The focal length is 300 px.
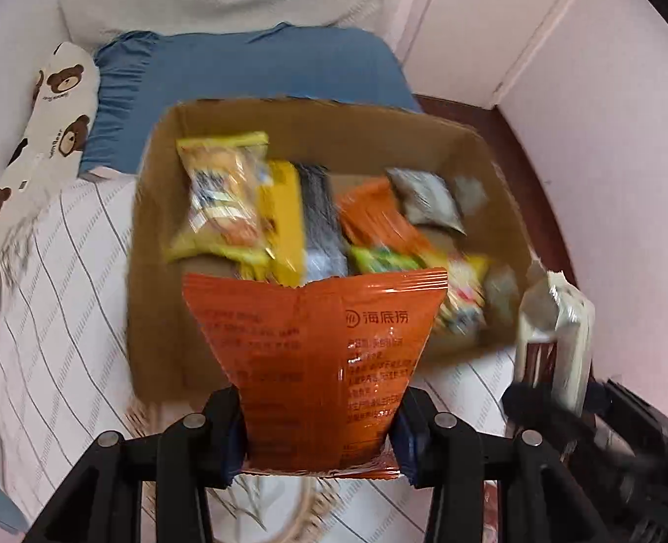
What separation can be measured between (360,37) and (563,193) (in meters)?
1.482

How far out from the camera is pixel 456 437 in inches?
2.58

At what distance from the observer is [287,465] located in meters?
0.080

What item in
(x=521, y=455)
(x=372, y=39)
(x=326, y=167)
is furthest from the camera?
(x=372, y=39)

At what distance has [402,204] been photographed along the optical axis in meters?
0.324

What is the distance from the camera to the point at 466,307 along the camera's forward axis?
0.270 metres

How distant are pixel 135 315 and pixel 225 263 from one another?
0.290 ft

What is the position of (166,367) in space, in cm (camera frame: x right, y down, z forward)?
(-12.8, 7.2, 19.6)

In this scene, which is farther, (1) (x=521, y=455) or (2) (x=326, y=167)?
(2) (x=326, y=167)

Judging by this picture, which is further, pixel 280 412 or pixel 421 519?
pixel 421 519

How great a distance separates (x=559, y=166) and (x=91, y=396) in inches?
86.82

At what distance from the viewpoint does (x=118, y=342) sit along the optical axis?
0.228 meters

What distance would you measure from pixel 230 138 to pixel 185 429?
0.252m

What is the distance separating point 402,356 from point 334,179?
27.9 cm

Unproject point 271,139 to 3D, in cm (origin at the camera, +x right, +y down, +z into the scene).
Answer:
(-6.0, -12.9, 26.9)

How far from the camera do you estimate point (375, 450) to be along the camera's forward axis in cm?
8.3

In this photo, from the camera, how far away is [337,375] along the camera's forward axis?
0.253ft

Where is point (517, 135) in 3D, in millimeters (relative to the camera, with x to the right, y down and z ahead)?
(1308, -969, 1693)

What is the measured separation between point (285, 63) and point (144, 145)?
0.583 m

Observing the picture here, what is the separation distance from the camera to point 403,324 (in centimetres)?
8.2

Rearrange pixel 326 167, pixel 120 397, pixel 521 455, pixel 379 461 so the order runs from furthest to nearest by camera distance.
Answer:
1. pixel 326 167
2. pixel 120 397
3. pixel 379 461
4. pixel 521 455

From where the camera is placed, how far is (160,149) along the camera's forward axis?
0.212m

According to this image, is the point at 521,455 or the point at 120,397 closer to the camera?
the point at 521,455
